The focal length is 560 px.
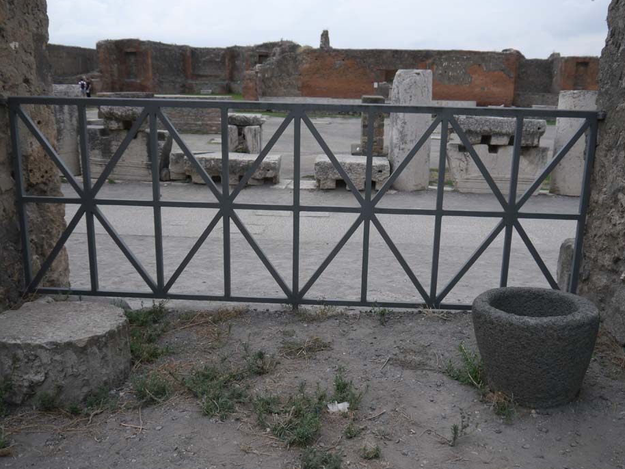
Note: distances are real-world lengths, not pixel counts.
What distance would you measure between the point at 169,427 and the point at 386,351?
52.0 inches

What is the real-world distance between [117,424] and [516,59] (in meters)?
24.1

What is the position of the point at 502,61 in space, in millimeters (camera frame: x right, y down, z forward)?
(7875, -7141, 22999)

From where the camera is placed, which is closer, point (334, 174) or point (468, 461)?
point (468, 461)

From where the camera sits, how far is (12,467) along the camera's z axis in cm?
235

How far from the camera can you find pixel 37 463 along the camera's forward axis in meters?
2.38

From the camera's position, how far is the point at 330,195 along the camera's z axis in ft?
27.2

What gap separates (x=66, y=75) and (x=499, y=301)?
1062 inches

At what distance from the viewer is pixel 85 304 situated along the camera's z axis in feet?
10.6

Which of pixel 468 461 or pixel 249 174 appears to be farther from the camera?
pixel 249 174

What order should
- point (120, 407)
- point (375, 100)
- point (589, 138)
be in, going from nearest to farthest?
point (120, 407) < point (589, 138) < point (375, 100)

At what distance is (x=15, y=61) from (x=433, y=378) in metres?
3.13

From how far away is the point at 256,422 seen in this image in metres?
2.63

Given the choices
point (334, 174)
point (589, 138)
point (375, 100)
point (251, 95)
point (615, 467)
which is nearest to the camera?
point (615, 467)

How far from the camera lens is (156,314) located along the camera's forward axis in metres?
3.78

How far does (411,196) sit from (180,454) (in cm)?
632

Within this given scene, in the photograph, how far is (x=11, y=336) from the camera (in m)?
2.76

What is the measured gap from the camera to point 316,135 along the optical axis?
12.0 feet

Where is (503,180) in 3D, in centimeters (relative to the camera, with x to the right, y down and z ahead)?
(296, -83, 862)

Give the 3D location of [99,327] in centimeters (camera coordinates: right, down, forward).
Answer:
(-108, 47, 290)

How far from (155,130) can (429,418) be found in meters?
2.33

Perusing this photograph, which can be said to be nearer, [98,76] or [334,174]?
[334,174]

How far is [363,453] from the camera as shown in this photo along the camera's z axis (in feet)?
7.93
